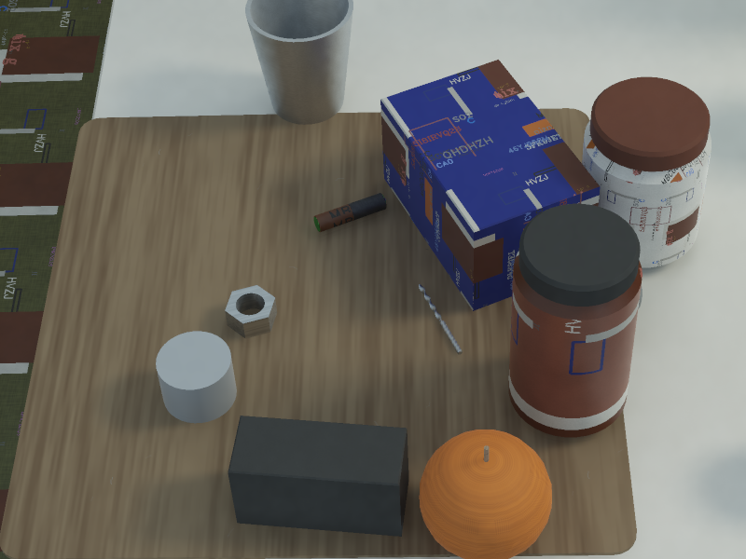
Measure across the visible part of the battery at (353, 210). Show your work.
Actual span ≈ 4.6 cm
Edges: (315, 224), (385, 199)
Apparent span = √((385 - 315)² + (224 - 199)²) = 74 px
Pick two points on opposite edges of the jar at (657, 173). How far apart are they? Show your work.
Actual span ≈ 6.9 cm
Edges: (581, 162), (705, 181)
Apparent span = √((705 - 581)² + (181 - 162)²) = 125 px
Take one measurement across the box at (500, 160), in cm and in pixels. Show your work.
Actual span ≈ 10.3 cm
Edges: (412, 220), (552, 126)
Apparent span = √((552 - 412)² + (220 - 126)²) = 169 px
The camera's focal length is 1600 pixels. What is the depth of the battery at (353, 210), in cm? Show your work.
Depth = focal length × actual span / apparent span = 1600 × 4.6 / 74 = 99.5 cm
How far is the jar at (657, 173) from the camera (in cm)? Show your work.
Depth = focal length × actual span / apparent span = 1600 × 6.9 / 125 = 88.3 cm
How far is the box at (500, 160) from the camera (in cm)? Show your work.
Depth = focal length × actual span / apparent span = 1600 × 10.3 / 169 = 97.5 cm
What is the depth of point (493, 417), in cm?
86.8
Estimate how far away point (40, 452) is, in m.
0.864
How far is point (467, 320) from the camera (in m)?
0.915
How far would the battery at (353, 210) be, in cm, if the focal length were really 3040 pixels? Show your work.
Depth = focal length × actual span / apparent span = 3040 × 4.6 / 74 = 189.0 cm
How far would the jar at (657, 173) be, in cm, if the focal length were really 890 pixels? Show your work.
Depth = focal length × actual span / apparent span = 890 × 6.9 / 125 = 49.1 cm
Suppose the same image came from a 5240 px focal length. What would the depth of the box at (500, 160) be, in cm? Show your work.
Depth = focal length × actual span / apparent span = 5240 × 10.3 / 169 = 319.4 cm
